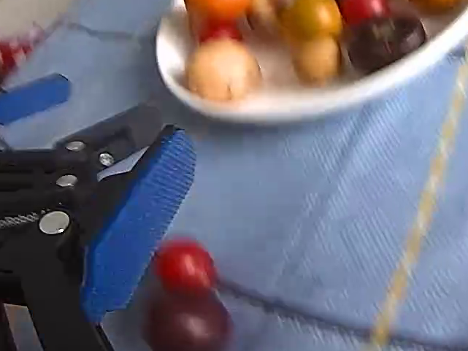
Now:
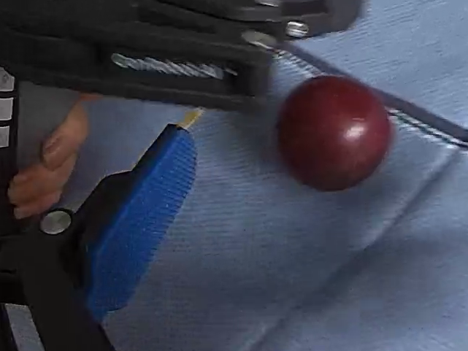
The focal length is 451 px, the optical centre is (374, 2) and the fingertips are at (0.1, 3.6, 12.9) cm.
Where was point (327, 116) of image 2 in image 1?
[175, 316]
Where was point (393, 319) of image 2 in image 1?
out of view
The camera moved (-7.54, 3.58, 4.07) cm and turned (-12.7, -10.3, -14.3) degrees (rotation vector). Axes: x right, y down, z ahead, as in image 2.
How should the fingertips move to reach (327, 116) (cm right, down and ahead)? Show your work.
Match in image 1: (175, 316)
Lens distortion: too large to triangulate
Estimated depth ≈ 13.5 cm
Right of the camera = (x − centre x) × depth ÷ focal length = (327 − 374) × 13.5 ÷ 451 = -1.4 cm
Down from the camera = (y − centre y) × depth ÷ focal length = (116 − 2) × 13.5 ÷ 451 = 3.4 cm
Offset = (right, down, depth) − fingertips = (-1.4, 3.4, 13.5) − (0.1, 3.6, 12.9) = (-1.5, -0.2, 0.6) cm
Would closing now pinch that exact spot? maybe
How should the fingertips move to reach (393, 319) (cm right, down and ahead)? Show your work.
Match in image 1: out of view, so can't triangulate
Estimated depth ≈ 11.3 cm
Right of the camera ≈ 0.6 cm
Down from the camera ≈ 9.7 cm
Offset = (right, down, depth) − fingertips = (0.6, 9.7, 11.3) − (0.1, 3.6, 12.9) = (0.5, 6.1, -1.6) cm
Would closing now pinch that exact spot? no
